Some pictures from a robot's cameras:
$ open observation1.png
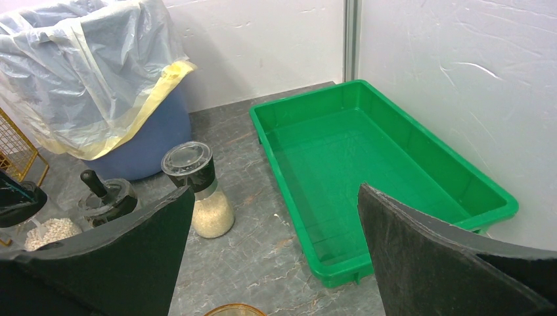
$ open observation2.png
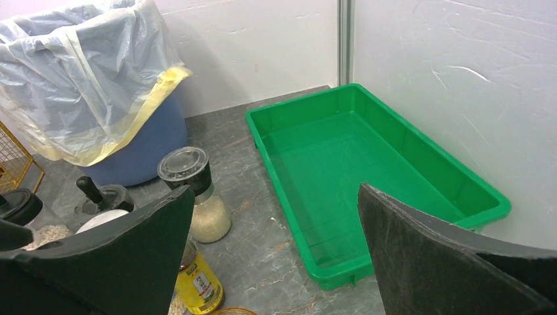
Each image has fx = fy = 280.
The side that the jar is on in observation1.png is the left.
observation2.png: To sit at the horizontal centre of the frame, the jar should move right.
